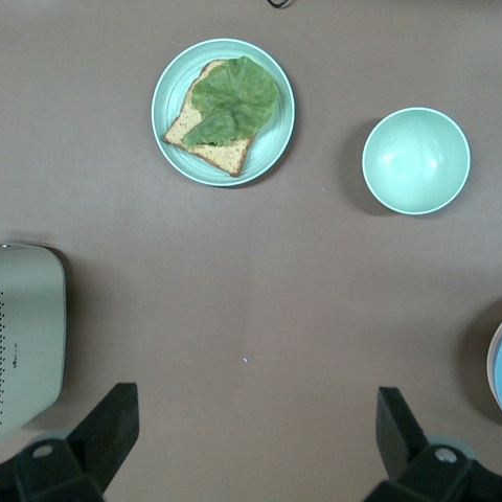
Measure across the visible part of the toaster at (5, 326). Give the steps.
Actual size ≈ 24.1 cm
Edge pixels: (5, 244), (5, 435)
Size in pixels = 435 - 244 = 191 px
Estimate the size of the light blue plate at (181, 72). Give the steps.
Actual size ≈ 20.0 cm
Edge pixels: (223, 39), (223, 185)
Size in pixels = 185 - 39 = 146 px
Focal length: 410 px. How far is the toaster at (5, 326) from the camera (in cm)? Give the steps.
Distance = focal length × actual size / size in pixels = 410 × 24.1 / 191 = 51.7 cm
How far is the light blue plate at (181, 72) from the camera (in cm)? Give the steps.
Distance = focal length × actual size / size in pixels = 410 × 20.0 / 146 = 56.2 cm
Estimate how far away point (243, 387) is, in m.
0.602
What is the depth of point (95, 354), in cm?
61.3
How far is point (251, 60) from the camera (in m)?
0.541
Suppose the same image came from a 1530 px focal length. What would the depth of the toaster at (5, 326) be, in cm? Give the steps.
Distance = focal length × actual size / size in pixels = 1530 × 24.1 / 191 = 193.1 cm
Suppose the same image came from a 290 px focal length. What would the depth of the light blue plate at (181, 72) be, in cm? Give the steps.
Distance = focal length × actual size / size in pixels = 290 × 20.0 / 146 = 39.7 cm
